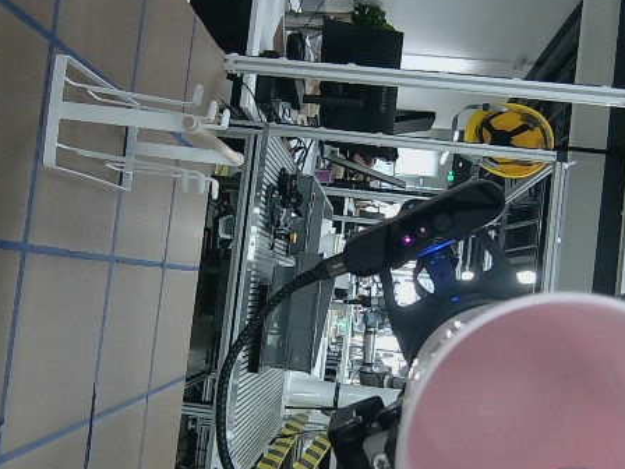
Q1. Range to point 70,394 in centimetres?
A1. about 88.4cm

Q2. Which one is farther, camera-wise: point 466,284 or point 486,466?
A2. point 466,284

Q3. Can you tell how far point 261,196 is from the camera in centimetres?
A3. about 209.6cm

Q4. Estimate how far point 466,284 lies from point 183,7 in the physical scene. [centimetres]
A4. about 100.2cm

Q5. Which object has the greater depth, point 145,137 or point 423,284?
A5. point 145,137

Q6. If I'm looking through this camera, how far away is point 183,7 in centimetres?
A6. about 116.8cm

